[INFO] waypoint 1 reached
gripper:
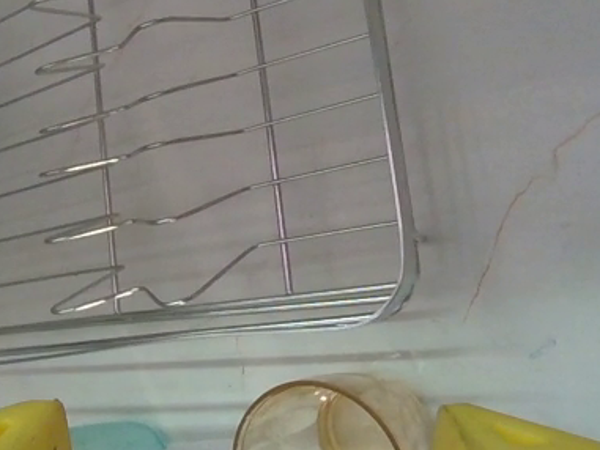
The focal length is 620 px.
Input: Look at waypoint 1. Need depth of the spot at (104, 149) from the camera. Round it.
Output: I'd say 0.38 meters.
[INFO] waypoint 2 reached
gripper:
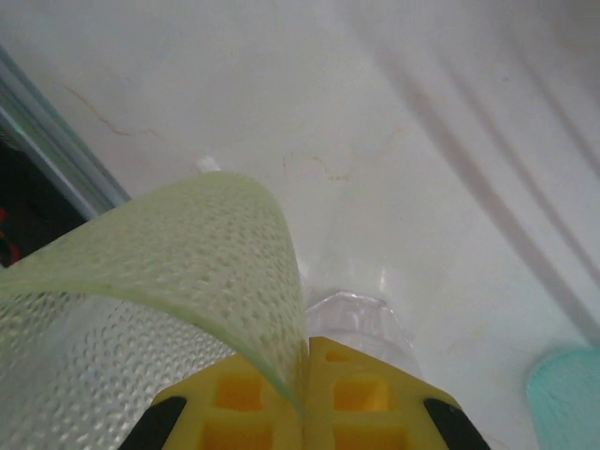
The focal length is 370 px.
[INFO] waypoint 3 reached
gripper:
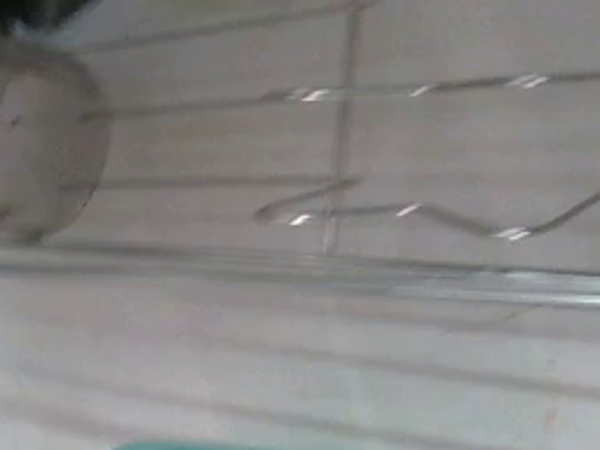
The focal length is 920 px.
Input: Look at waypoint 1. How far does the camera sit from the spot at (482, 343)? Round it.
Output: 0.29 meters from the camera.
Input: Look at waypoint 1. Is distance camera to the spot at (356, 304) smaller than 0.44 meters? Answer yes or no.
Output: Yes.
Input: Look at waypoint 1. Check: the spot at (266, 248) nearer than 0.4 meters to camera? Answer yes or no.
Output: Yes.
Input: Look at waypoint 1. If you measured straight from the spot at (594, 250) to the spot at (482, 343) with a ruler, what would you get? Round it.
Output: Approximately 0.06 meters.
